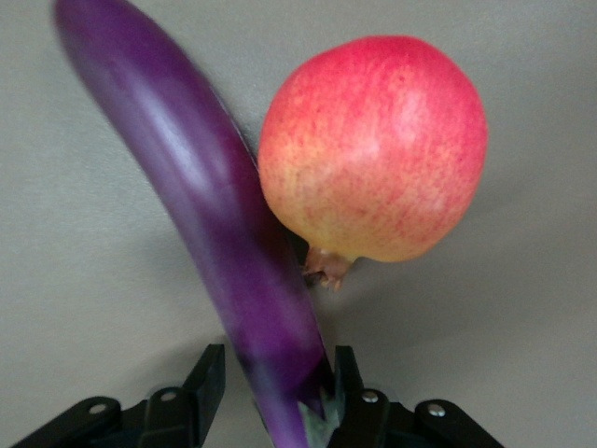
(1) How far is the red fruit at pixel (373, 148) from where the picture was taken in cm? Return JSON.
Solution: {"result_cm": 10.0}
(2) please estimate depth for the eggplant at pixel (215, 205)
(Unit: cm) Return JSON.
Solution: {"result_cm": 13.0}
(3) Which is closer to where the photo was taken from, pixel (214, 343) or pixel (476, 97)? Return JSON.
Solution: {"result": "pixel (476, 97)"}
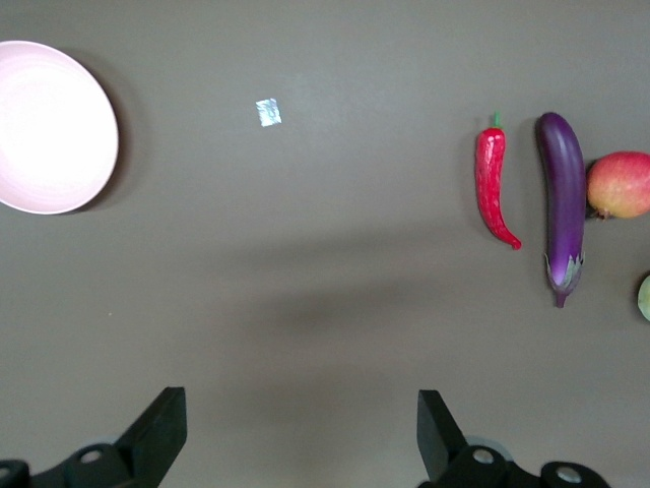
(4) How far is the red fruit at pixel (618, 184) from where the picture was taken in cm? Return JSON.
Solution: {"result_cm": 44.2}
(5) please estimate depth for the pink plate at pixel (48, 126)
(Unit: cm) Return JSON.
Solution: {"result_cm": 48.1}
